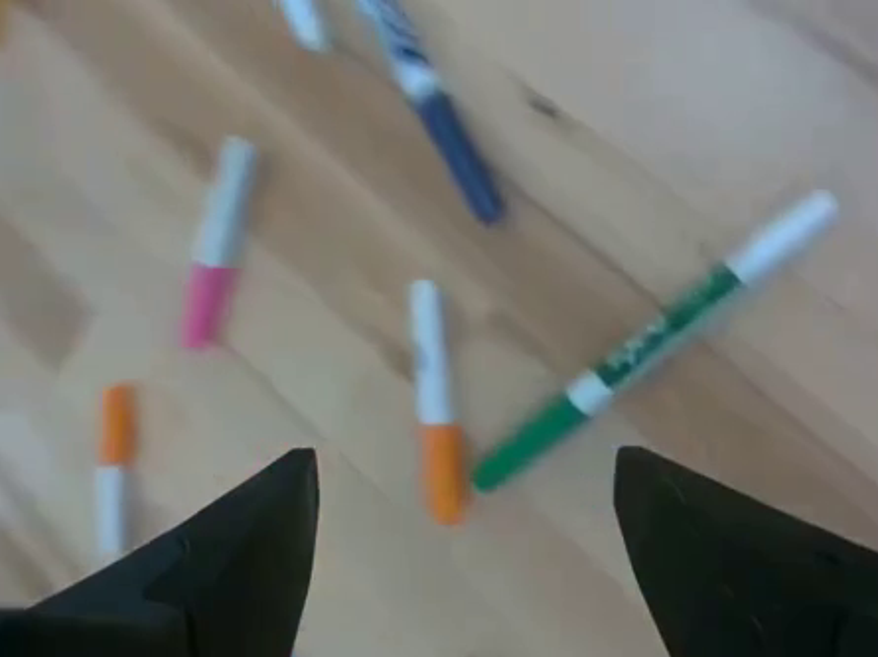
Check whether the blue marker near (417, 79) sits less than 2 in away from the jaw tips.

no

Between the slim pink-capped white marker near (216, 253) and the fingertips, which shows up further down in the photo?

the fingertips

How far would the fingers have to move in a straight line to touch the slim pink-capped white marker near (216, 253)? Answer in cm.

18.3 cm

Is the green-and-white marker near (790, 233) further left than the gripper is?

no

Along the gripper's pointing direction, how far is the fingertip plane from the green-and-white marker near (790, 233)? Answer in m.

0.081 m

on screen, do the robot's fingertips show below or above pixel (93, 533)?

above

